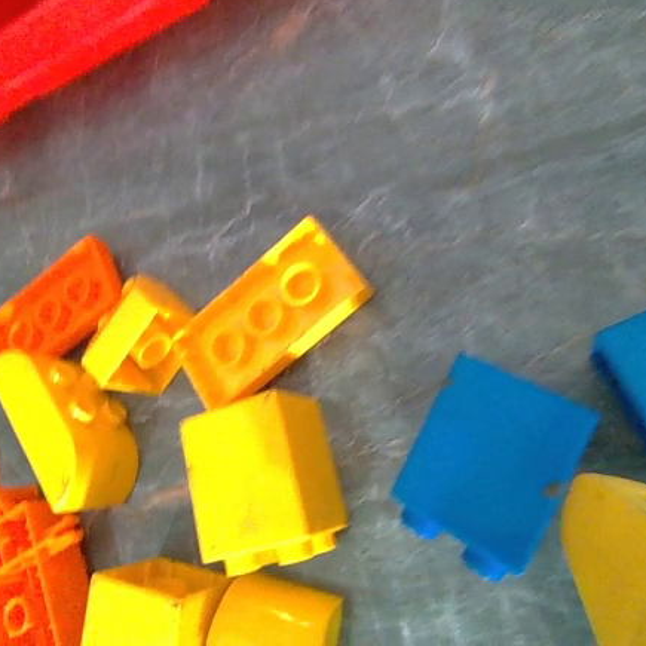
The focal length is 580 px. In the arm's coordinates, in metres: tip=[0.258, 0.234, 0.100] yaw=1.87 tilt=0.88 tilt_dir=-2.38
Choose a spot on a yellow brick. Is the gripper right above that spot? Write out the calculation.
Yellow brick: at (259, 461)
Spot straight below the gripper: (377, 492)
Error right in the image ≈ -0.032 m
Error up in the image ≈ 0.008 m
Image right, in the arm's axes = (cos(yaw), sin(yaw)) = (cos(1.87), sin(1.87)) = (-0.295, 0.956)
Image up, in the arm's axes = (-sin(yaw), cos(yaw)) = (-0.956, -0.295)
Move = error right × image right + error up × image up = -0.032 × (-0.295, 0.956) + 0.008 × (-0.956, -0.295) = (0.002, -0.033) m
Goal = tip + move = (0.258, 0.234) + (0.002, -0.033) = (0.260, 0.201) m
Distance to move = √(0.002² + (-0.033)²) = 0.033 m
Lined up (within 0.02 m)? 0.033 ≥ 0.02, so no
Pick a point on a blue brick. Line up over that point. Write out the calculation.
Blue brick: at (487, 474)
Spot straight below the gripper: (377, 492)
Error right in the image ≈ 0.025 m
Error up in the image ≈ 0.004 m
Image right, in the arm's axes = (cos(yaw), sin(yaw)) = (cos(1.87), sin(1.87)) = (-0.295, 0.956)
Image up, in the arm's axes = (-sin(yaw), cos(yaw)) = (-0.956, -0.295)
Move = error right × image right + error up × image up = 0.025 × (-0.295, 0.956) + 0.004 × (-0.956, -0.295) = (-0.011, 0.023) m
Goal = tip + move = (0.258, 0.234) + (-0.011, 0.023) = (0.247, 0.257) m
Distance to move = √((-0.011)² + 0.023²) = 0.025 m
Lined up before moving (within 0.02 m)? 0.025 ≥ 0.02, so no
